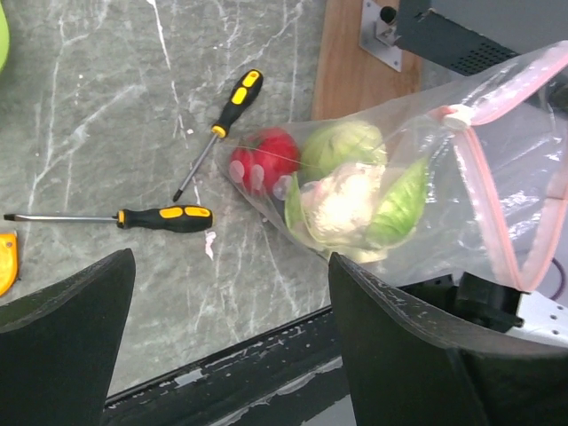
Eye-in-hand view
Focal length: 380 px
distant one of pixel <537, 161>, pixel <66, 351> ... pixel <537, 161>
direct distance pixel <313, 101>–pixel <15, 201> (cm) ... 39.9
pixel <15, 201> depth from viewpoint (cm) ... 32.8
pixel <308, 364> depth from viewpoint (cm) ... 49.5
